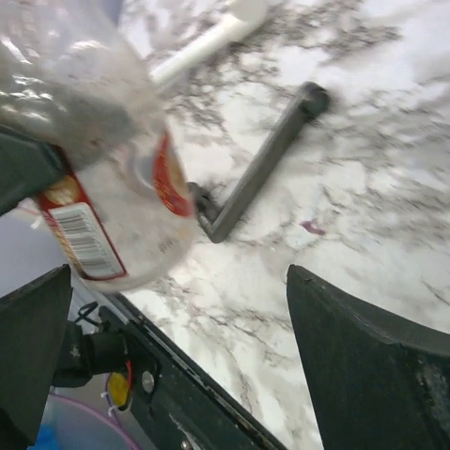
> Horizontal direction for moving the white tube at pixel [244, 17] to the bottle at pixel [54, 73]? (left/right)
Left
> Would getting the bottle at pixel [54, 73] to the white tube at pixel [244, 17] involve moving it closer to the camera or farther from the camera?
Farther
